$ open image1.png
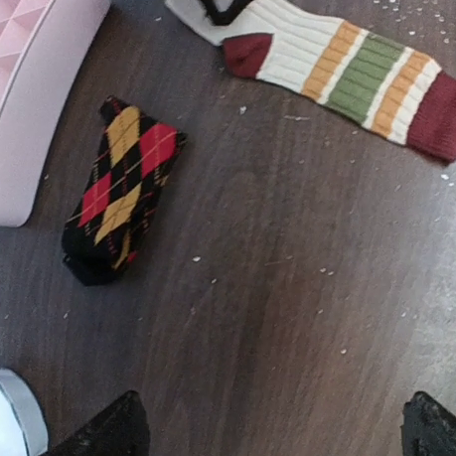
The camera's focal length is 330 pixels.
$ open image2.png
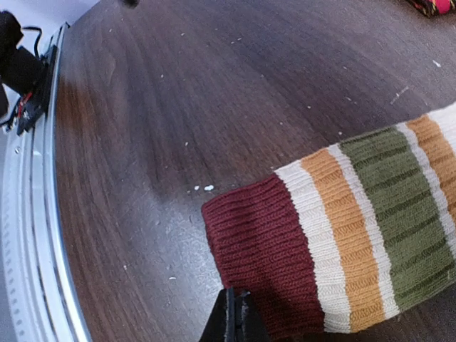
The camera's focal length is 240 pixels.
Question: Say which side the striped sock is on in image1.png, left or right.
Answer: right

